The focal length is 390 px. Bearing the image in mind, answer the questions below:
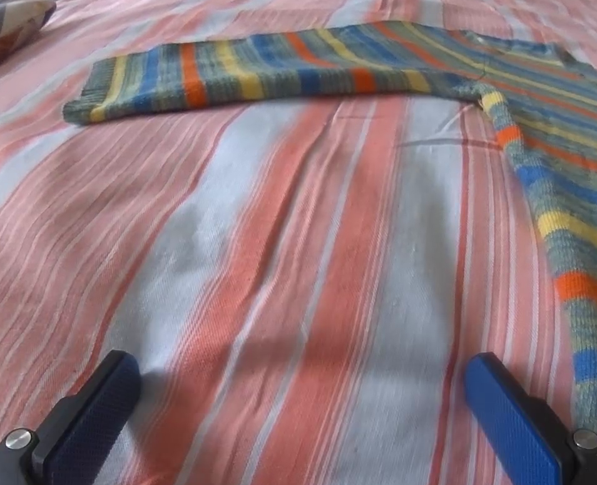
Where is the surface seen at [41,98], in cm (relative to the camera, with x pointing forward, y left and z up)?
(21.8, 18.4, 10.4)

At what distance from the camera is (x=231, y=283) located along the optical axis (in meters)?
0.116

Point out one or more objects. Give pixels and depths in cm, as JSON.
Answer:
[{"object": "bed", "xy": [241, 270], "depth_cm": 11.9}]

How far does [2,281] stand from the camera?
0.114 metres

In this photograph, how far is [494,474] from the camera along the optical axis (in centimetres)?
7.5

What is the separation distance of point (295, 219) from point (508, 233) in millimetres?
77

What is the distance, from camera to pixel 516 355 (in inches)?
3.73

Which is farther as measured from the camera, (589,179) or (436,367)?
(589,179)

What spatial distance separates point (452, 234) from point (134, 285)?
10.7cm

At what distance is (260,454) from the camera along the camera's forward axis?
8.4 centimetres

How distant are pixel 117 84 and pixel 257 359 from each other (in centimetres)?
20.3

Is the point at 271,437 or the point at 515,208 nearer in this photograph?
the point at 271,437

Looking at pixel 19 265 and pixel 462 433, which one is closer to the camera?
pixel 462 433

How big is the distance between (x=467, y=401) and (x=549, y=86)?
0.244 meters

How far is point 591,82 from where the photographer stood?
242 millimetres

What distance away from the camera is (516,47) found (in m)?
0.285

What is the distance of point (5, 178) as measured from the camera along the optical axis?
154 mm

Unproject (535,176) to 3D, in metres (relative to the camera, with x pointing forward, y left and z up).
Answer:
(0.135, -0.097, 0.027)
